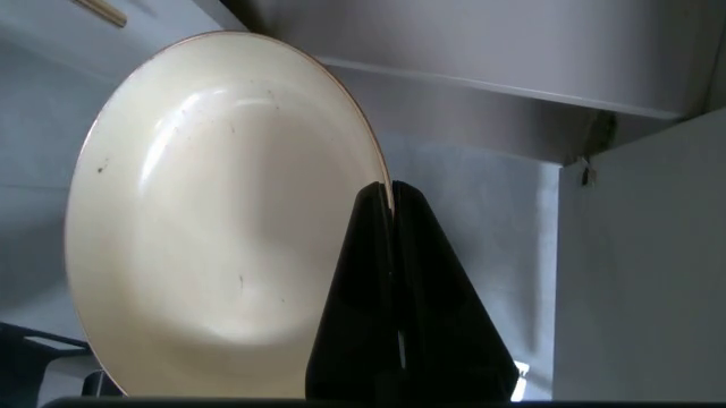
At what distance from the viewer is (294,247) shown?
0.159 meters

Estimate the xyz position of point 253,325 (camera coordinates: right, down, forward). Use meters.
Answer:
(-0.048, 0.054, 0.164)

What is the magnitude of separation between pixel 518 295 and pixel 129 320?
2.306 ft

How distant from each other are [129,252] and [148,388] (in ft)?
0.193

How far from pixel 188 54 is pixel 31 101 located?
59.7 cm

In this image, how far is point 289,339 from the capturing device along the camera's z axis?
6.23 inches

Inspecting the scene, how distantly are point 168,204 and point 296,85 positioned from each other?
8.3cm

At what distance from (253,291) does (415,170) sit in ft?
2.088

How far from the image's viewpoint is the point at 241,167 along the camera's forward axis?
16.4cm

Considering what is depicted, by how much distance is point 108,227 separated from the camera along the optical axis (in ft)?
0.533

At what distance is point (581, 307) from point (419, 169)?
15.76 inches

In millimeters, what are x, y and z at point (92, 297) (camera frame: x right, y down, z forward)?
(-112, 39, 153)

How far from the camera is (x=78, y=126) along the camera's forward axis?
61.1cm

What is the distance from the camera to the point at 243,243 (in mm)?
166

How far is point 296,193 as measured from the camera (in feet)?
0.516

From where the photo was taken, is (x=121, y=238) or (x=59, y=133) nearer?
(x=121, y=238)

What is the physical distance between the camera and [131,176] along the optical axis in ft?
0.548

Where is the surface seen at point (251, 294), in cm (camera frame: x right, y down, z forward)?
(-5.0, 4.1, 16.5)

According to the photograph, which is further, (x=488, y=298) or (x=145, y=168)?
(x=488, y=298)

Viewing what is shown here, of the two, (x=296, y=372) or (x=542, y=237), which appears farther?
(x=542, y=237)

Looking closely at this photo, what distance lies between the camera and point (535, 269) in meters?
0.711
